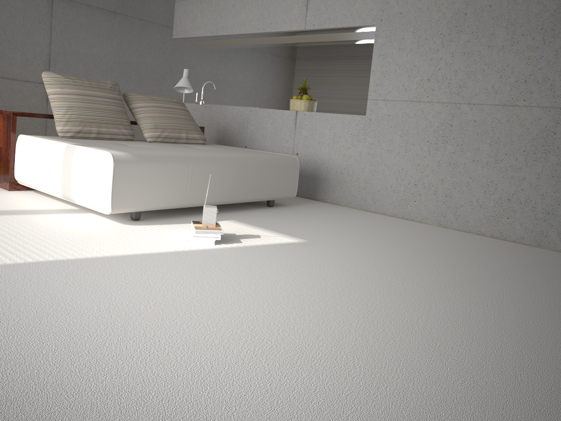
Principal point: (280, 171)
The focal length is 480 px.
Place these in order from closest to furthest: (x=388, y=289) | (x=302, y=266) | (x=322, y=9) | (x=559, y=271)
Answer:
(x=388, y=289) → (x=302, y=266) → (x=559, y=271) → (x=322, y=9)

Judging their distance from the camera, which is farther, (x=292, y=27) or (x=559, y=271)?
(x=292, y=27)

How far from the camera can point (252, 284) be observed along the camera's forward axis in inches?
97.2

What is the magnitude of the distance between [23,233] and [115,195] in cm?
62

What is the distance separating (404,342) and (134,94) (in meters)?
4.17

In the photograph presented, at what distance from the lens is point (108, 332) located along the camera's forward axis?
5.86 feet

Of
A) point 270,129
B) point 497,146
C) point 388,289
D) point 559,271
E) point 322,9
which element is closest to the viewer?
point 388,289

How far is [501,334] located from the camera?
2.13 m

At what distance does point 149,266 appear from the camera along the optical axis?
260 cm

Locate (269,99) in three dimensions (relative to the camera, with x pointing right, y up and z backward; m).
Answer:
(-0.24, 1.56, -10.44)

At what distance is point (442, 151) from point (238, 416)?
12.5ft

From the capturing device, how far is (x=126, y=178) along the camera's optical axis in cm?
345

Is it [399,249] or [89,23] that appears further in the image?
[89,23]

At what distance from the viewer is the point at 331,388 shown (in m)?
1.55

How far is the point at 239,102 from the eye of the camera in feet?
32.1

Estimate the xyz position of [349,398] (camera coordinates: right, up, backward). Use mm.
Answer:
(215, -702, -1501)

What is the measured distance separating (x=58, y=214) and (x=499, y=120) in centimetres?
377

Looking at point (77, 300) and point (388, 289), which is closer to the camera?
point (77, 300)

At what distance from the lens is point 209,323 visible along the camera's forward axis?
6.39 feet

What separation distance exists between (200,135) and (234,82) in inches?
172

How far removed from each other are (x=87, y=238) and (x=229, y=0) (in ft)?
14.5

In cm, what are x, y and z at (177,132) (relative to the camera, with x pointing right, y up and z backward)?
(-111, 42, -519)

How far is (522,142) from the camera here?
13.8 feet
